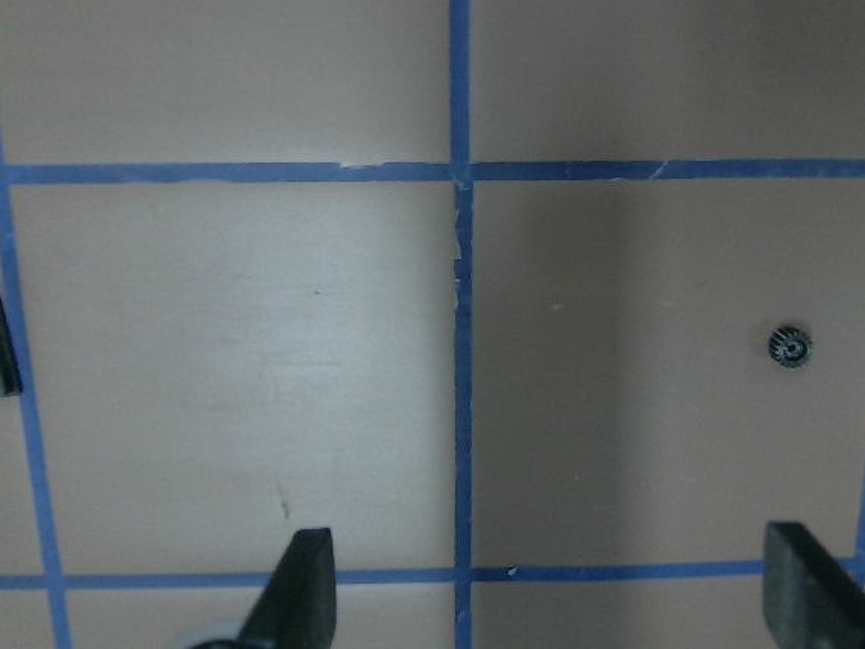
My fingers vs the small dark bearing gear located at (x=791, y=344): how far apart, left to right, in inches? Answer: 6.0 inches right
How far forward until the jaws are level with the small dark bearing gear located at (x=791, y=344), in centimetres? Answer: around 23.3 centimetres
